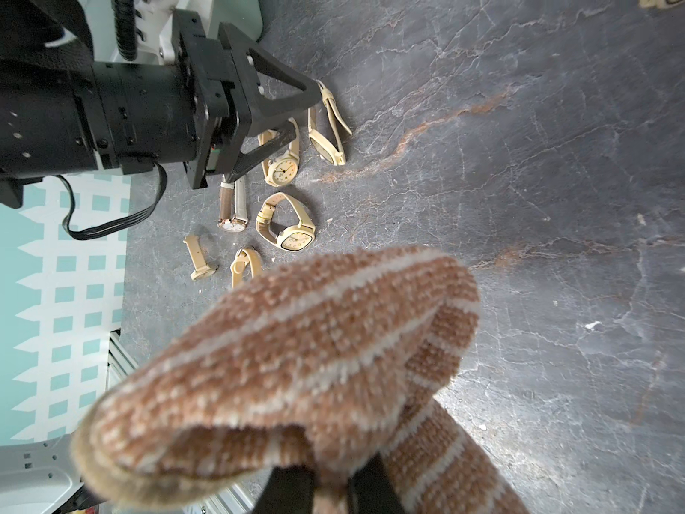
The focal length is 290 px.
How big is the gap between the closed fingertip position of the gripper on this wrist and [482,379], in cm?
16.0

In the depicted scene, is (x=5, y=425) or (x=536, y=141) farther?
(x=5, y=425)

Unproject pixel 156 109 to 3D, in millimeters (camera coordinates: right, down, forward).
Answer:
(-113, -83, 165)

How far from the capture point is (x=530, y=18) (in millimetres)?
192

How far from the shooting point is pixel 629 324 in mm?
172

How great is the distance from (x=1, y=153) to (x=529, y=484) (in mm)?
352

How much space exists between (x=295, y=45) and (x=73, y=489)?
53.5cm

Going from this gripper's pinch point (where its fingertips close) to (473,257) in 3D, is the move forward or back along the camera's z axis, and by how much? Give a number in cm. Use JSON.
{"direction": "forward", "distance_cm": 11.9}

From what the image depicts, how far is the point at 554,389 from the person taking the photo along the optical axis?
19.1 cm

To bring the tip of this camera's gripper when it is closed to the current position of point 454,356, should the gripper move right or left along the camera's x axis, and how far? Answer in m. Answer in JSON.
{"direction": "right", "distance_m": 0.040}

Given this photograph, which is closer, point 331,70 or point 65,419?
point 331,70

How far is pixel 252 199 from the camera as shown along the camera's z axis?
35.1 cm

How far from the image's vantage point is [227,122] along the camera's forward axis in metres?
0.175

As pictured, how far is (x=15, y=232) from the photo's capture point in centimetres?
48.3

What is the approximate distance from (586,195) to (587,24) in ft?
0.313

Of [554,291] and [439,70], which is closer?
[554,291]

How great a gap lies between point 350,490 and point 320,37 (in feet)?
1.116

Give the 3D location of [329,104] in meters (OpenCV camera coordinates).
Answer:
(-0.014, -0.135, 0.269)

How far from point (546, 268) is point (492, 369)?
7.3 centimetres

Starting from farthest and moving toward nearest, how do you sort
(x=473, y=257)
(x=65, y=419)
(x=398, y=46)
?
1. (x=65, y=419)
2. (x=398, y=46)
3. (x=473, y=257)

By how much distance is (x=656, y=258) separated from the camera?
0.165 meters

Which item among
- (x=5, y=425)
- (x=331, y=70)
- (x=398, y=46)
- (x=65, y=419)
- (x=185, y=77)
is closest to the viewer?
(x=185, y=77)

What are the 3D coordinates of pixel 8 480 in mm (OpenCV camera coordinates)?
(-334, 208, 273)

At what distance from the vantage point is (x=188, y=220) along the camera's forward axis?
1.438 ft

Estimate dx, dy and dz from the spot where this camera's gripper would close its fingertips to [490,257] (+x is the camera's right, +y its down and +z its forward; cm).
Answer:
(10.8, -4.8, 11.3)

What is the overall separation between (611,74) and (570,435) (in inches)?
7.92

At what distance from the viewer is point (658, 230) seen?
0.164 meters
